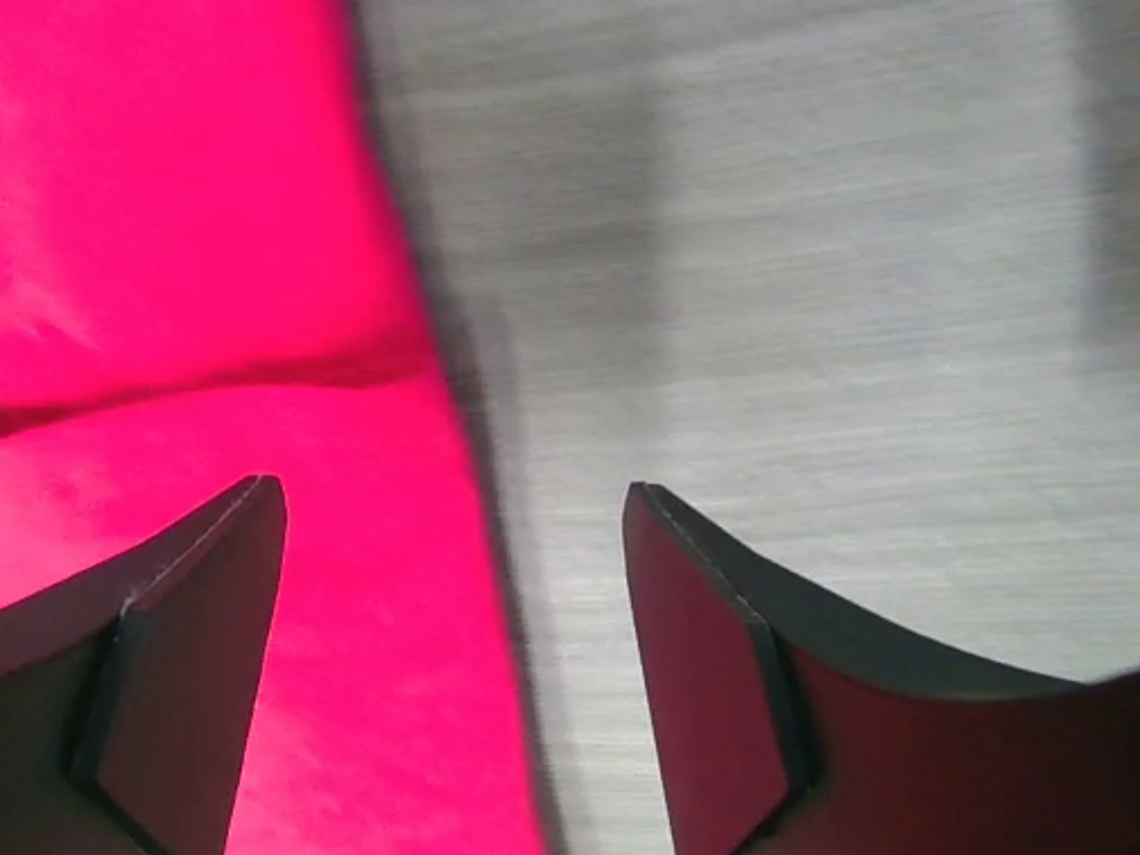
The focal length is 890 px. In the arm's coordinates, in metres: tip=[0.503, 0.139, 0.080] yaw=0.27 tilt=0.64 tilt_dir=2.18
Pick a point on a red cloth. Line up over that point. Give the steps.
Red cloth: pixel (71, 254)
Going straight down, the gripper lands at: (513, 404)
Gap right in the picture ≈ -0.108 m
Gap up in the picture ≈ 0.031 m
Picture right, in the arm's axes = (cos(yaw), sin(yaw)) = (cos(0.27), sin(0.27)) = (0.964, 0.267)
Picture up, in the arm's axes = (-sin(yaw), cos(yaw)) = (-0.267, 0.964)
Move = gap right × picture right + gap up × picture up = -0.108 × (0.964, 0.267) + 0.031 × (-0.267, 0.964) = (-0.112, 0.001) m
New position = tip + move = (0.503, 0.139) + (-0.112, 0.001) = (0.391, 0.140) m
Distance to move = √((-0.112)² + 0.001²) = 0.112 m
Already lined up (within 0.02 m)? 0.112 ≥ 0.02, so no
